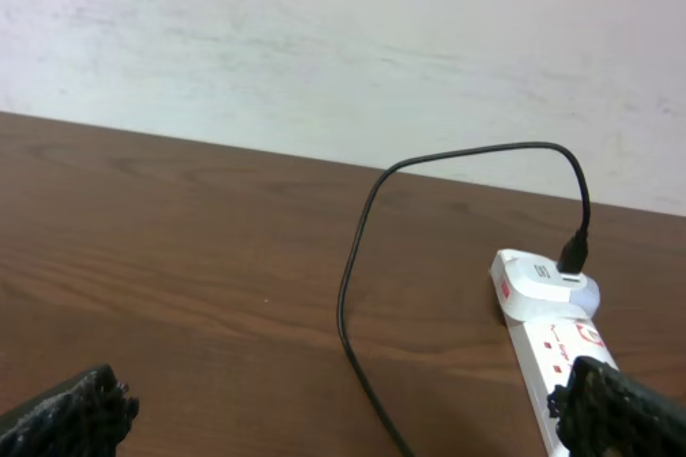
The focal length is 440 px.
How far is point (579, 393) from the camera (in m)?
0.083
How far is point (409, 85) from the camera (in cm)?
55.5
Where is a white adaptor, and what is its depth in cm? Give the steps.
Location: (547, 298)
Endpoints: (520, 364), (600, 338)
Size in pixels = √((600 − 520)² + (364 − 338)²) = 84 px
Real size ≈ 6.4 cm
Depth = focal length × real size ÷ size in pixels = 440 × 6.4 ÷ 84 = 33.5 cm
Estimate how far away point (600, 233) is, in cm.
52.9
